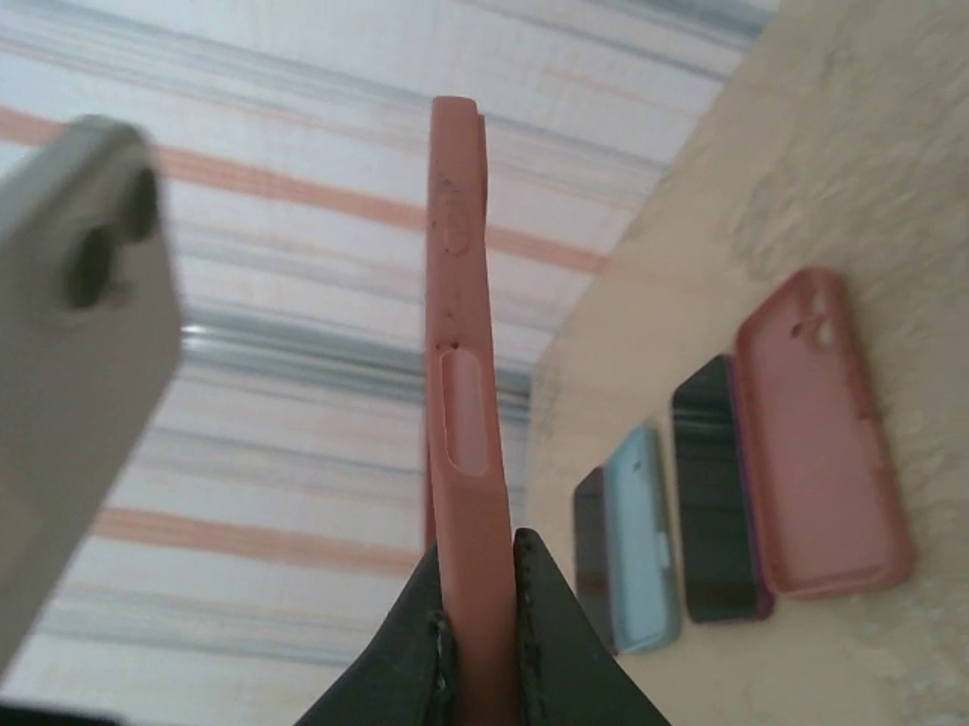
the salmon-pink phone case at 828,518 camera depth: 260mm
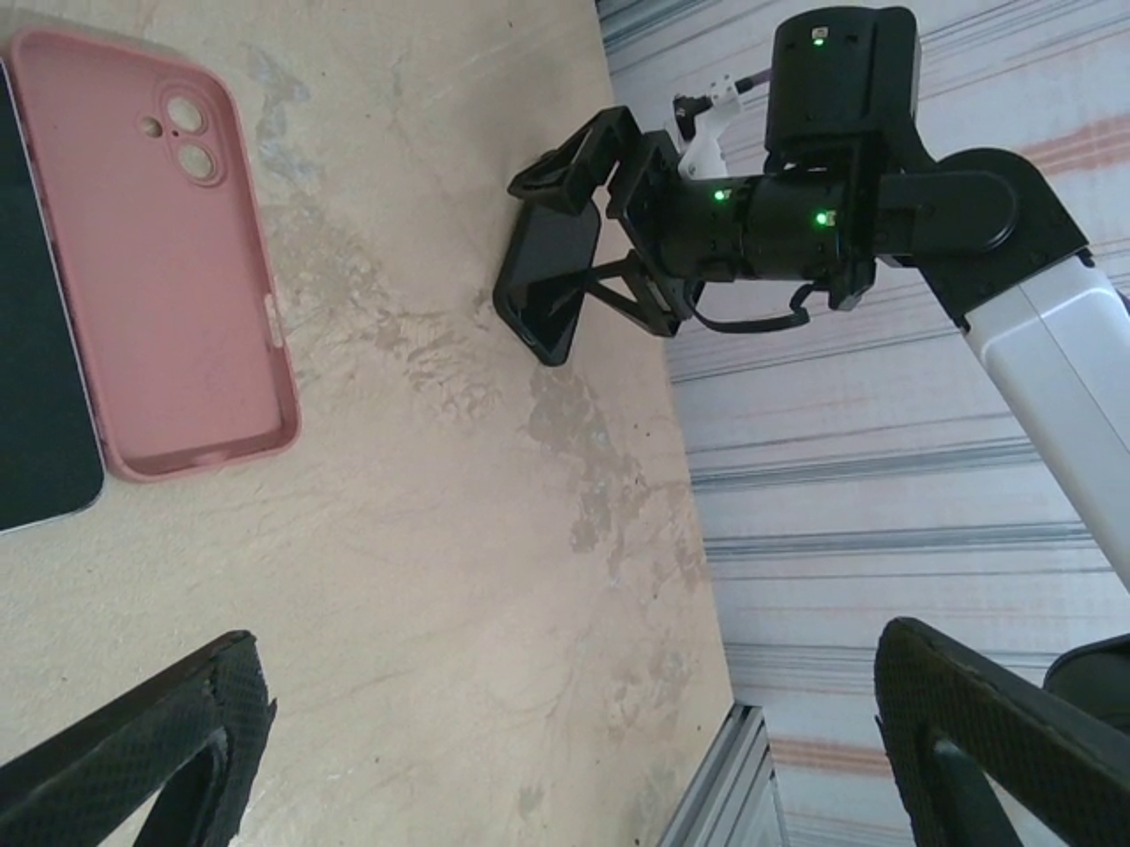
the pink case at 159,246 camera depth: 248mm
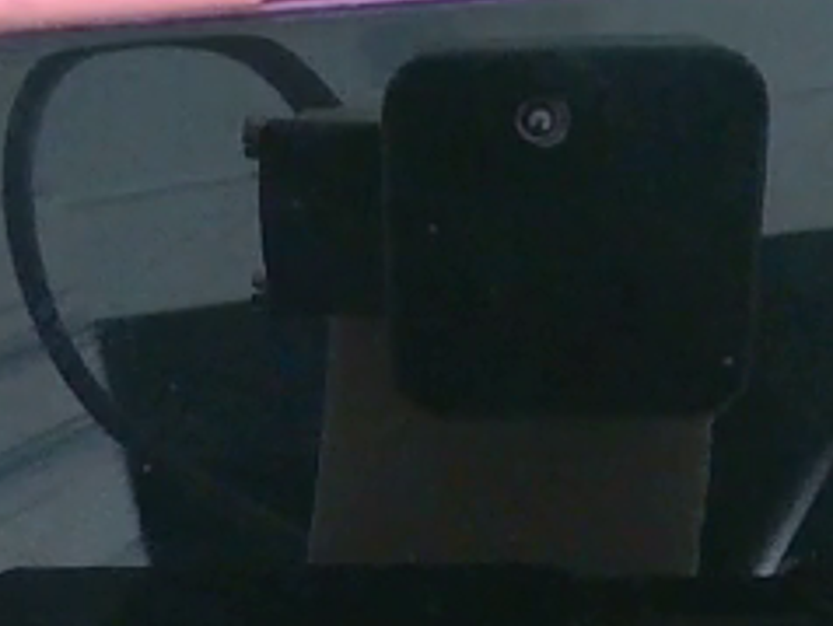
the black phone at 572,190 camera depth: 81mm
